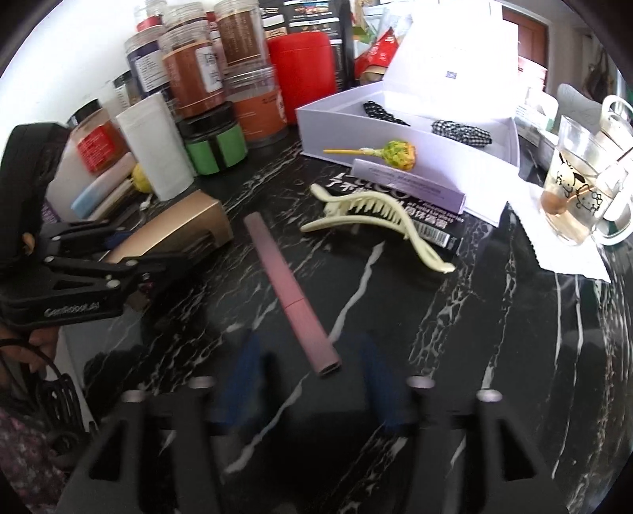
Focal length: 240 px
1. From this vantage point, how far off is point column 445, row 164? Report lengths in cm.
16.2 cm
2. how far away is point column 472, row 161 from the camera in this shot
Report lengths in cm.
14.3 cm
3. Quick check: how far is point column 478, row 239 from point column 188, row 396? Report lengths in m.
0.205 m
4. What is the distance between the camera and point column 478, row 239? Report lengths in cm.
15.7 cm
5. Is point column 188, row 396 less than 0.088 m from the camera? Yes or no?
yes
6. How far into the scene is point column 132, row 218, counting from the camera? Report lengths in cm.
24.3 cm
